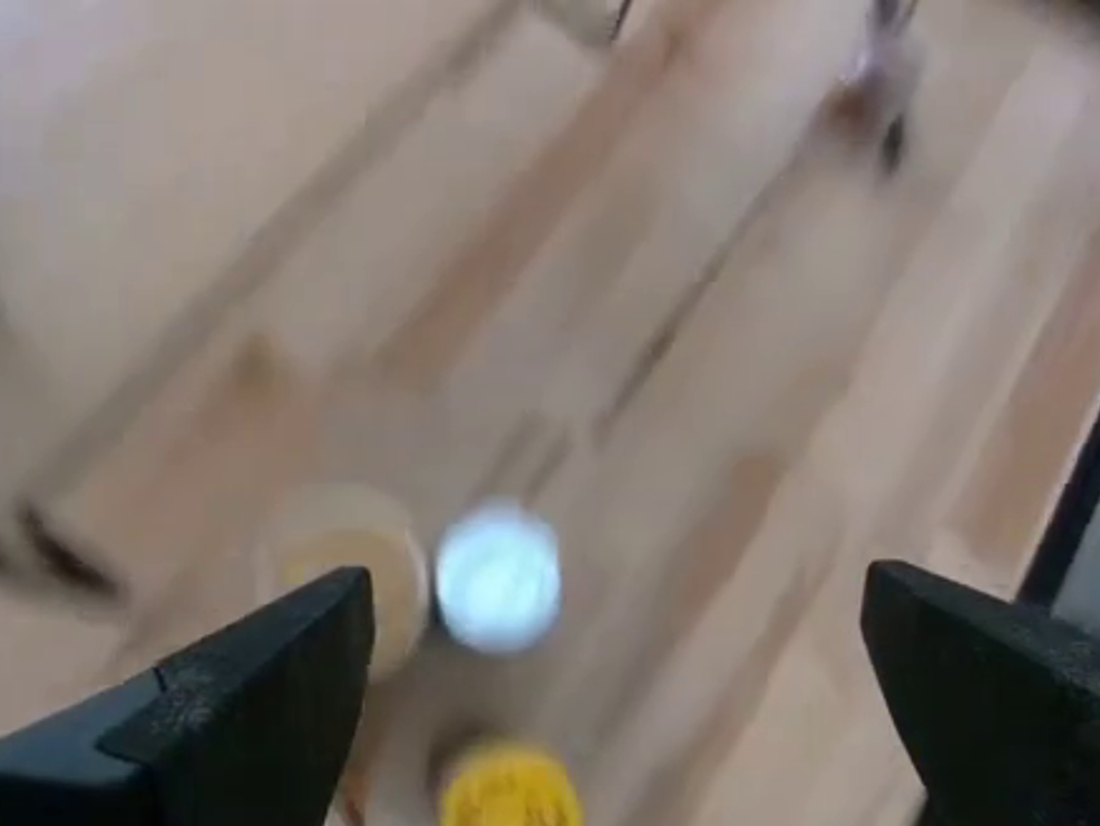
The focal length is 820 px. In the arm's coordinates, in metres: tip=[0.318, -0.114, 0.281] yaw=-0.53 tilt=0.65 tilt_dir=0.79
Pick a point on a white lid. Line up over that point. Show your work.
White lid: at (494, 577)
Going straight down, the gripper lands at: (444, 664)
Offset right in the image: about 0.008 m
Offset up in the image: about 0.026 m
Image right, in the arm's axes = (cos(yaw), sin(yaw)) = (cos(-0.53), sin(-0.53)) = (0.863, -0.506)
Image up, in the arm's axes = (-sin(yaw), cos(yaw)) = (0.506, 0.863)
Move = offset right * image right + offset up * image up = 0.008 * (0.863, -0.506) + 0.026 * (0.506, 0.863) = (0.020, 0.018) m
Target = tip + move = (0.318, -0.114) + (0.020, 0.018) = (0.338, -0.096) m
Length of the move = sqrt(0.020^2 + 0.018^2) = 0.027 m
Lined up before moving (within 0.02 m)? 0.027 >= 0.02, so no
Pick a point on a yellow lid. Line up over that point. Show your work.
Yellow lid: at (507, 819)
Going straight down, the gripper lands at: (444, 664)
Offset right in the image: about 0.013 m
Offset up in the image: about -0.052 m
Image right, in the arm's axes = (cos(yaw), sin(yaw)) = (cos(-0.53), sin(-0.53)) = (0.863, -0.506)
Image up, in the arm's axes = (-sin(yaw), cos(yaw)) = (0.506, 0.863)
Move = offset right * image right + offset up * image up = 0.013 * (0.863, -0.506) + (-0.052) * (0.506, 0.863) = (-0.015, -0.051) m
Target = tip + move = (0.318, -0.114) + (-0.015, -0.051) = (0.303, -0.165) m
Length of the move = sqrt((-0.015)^2 + (-0.051)^2) = 0.053 m
Lined up before moving (within 0.02 m)? 0.053 >= 0.02, so no
